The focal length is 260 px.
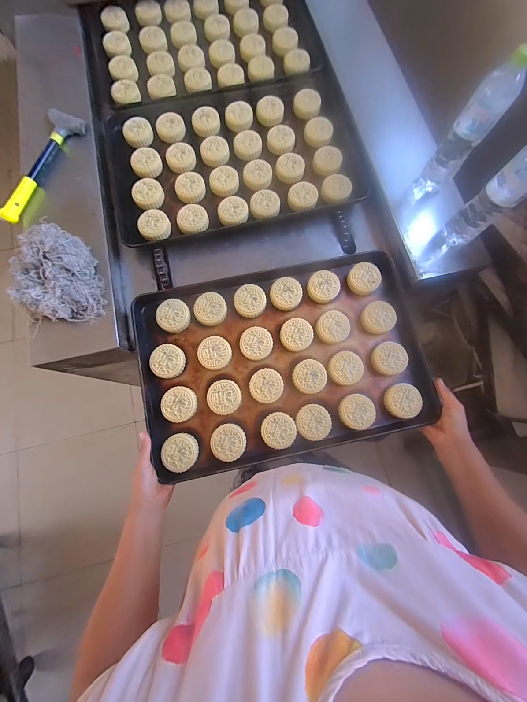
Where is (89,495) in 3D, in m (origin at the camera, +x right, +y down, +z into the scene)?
(-1.024, 0.853, 1.506)

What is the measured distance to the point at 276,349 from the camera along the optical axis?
0.574 metres

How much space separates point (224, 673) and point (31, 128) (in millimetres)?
1033

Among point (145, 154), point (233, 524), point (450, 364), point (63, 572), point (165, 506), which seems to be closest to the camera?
point (233, 524)

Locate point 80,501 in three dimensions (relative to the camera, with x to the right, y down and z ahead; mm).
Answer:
(-1047, 865, 1465)

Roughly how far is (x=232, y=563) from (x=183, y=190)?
71.3 centimetres

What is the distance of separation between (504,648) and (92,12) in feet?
4.632

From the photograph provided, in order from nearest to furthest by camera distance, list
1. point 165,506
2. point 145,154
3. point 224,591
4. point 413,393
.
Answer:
point 224,591, point 165,506, point 413,393, point 145,154

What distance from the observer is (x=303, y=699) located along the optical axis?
15.1 cm

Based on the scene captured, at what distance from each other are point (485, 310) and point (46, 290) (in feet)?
3.462

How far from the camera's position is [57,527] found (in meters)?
1.350

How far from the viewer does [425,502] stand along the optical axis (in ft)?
4.279

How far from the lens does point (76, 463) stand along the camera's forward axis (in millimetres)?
1513

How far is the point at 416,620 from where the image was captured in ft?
0.618

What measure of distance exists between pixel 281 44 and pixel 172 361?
942mm

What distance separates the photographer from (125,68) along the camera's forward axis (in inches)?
27.45

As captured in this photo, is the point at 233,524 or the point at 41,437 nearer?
the point at 233,524

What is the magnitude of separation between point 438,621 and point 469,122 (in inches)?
27.75

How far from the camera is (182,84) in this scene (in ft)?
2.346

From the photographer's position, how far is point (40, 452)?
1411mm

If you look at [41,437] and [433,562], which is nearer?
[433,562]

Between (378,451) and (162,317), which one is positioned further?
(378,451)

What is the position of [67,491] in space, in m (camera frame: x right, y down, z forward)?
(-1.102, 0.792, 1.437)
